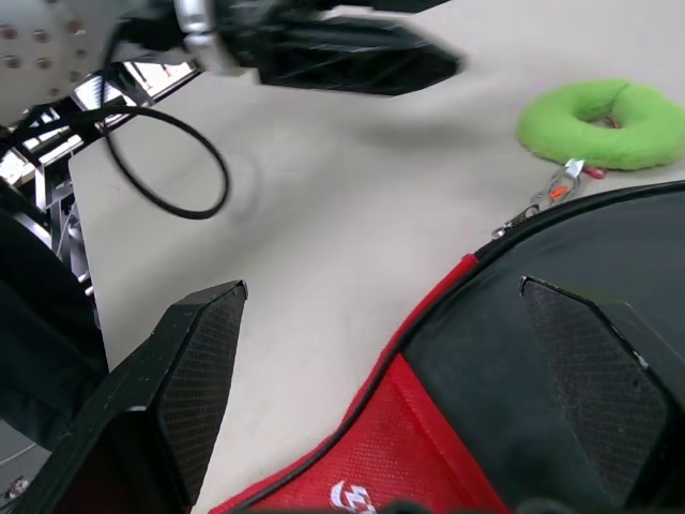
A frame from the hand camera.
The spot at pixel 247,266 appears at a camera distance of 26 cm.
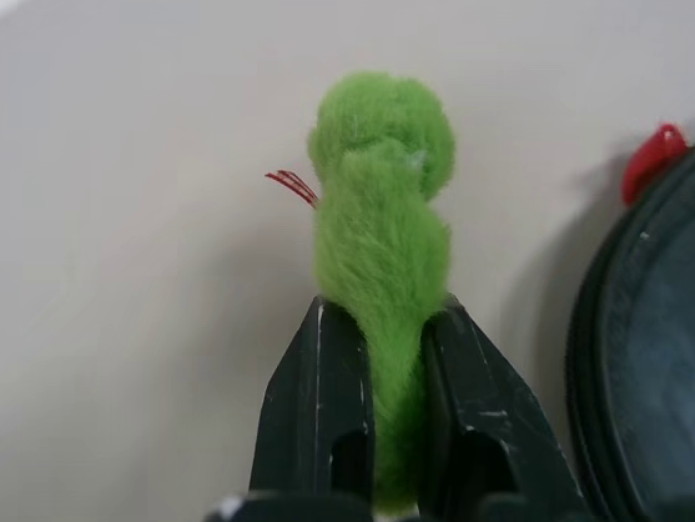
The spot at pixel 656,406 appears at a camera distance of 11 cm.
